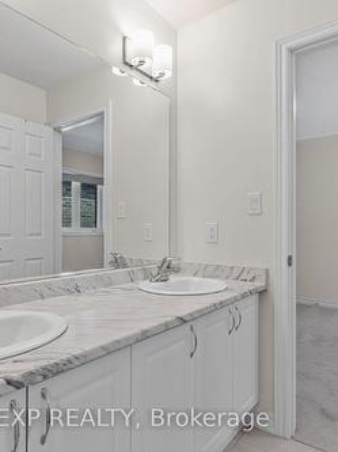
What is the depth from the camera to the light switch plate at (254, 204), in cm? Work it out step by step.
Opposite edges: (255, 192), (255, 215)
True size parallel to the image plane ≈ 12.8 cm
Size in pixels = 215 - 192 = 23 px
Focal length ≈ 340 px
Distance = focal length · true size / size in pixels = 340 · 12.8 / 23 = 189.2 cm
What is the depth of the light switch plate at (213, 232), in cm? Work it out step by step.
Opposite edges: (212, 221), (212, 243)
True size parallel to the image plane ≈ 13.3 cm
Size in pixels = 243 - 221 = 22 px
Distance = focal length · true size / size in pixels = 340 · 13.3 / 22 = 205.5 cm
